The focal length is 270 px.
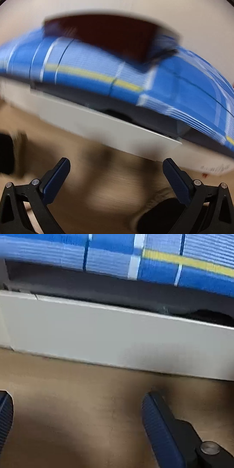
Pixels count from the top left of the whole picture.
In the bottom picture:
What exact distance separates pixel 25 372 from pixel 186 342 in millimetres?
344

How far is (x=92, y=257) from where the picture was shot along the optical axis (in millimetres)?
214

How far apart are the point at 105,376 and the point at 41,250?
0.404 m

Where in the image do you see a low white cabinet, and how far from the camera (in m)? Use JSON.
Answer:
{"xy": [83, 326], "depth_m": 0.403}

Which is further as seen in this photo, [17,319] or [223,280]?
[17,319]

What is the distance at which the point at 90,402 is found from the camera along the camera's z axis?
0.551 m

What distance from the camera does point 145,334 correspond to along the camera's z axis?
41.1cm

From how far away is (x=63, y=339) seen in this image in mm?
440

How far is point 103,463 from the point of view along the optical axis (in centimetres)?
49.5

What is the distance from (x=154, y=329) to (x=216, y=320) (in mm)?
97

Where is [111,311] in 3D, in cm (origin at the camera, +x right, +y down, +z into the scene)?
(-0.8, -5.5, 36.4)

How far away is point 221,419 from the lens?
1.886 feet

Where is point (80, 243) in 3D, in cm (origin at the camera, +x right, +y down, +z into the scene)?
(-2.9, -9.0, 20.8)

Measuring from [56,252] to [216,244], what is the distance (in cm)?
14.3

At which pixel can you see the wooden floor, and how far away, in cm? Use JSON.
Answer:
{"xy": [83, 399], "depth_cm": 55.1}

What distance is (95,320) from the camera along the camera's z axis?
1.274 ft

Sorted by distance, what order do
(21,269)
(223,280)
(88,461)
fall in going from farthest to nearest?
(88,461) > (21,269) > (223,280)

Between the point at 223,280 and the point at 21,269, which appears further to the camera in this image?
the point at 21,269

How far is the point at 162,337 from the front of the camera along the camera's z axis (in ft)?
1.352
